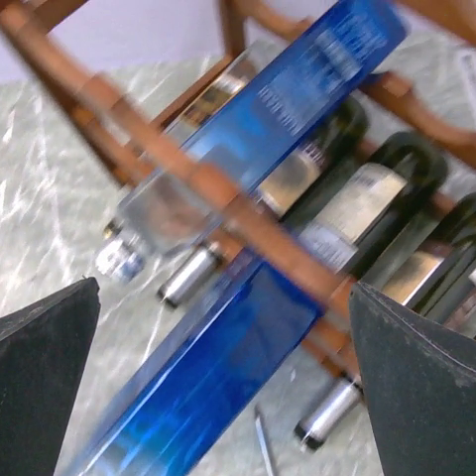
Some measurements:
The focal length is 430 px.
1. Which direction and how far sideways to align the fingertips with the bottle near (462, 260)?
8.1 inches to the right
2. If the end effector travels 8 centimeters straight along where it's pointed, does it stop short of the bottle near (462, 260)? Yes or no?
yes
